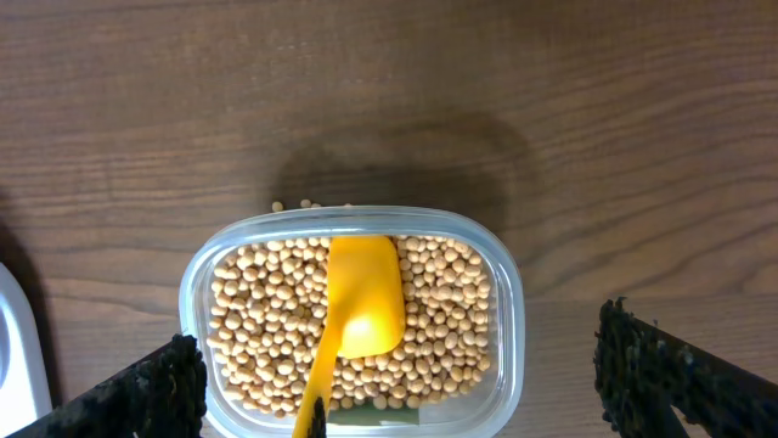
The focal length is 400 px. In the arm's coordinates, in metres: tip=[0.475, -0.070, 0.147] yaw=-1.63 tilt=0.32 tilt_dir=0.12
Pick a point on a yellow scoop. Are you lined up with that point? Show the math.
Yellow scoop: pixel (362, 303)
Where the gripper would land: (398, 263)
Offset right in the image: about -0.015 m
Offset up in the image: about -0.015 m
Image right, in the arm's axes = (cos(yaw), sin(yaw)) = (cos(-1.63), sin(-1.63)) = (-0.059, -0.998)
Image up, in the arm's axes = (-sin(yaw), cos(yaw)) = (0.998, -0.059)
Move = offset right * image right + offset up * image up = -0.015 * (-0.059, -0.998) + (-0.015) * (0.998, -0.059) = (-0.014, 0.016) m
Target = tip + move = (0.475, -0.070) + (-0.014, 0.016) = (0.461, -0.054) m
Length of the move = sqrt((-0.014)^2 + 0.016^2) = 0.021 m
Lined up (within 0.02 m)? 0.021 >= 0.02, so no
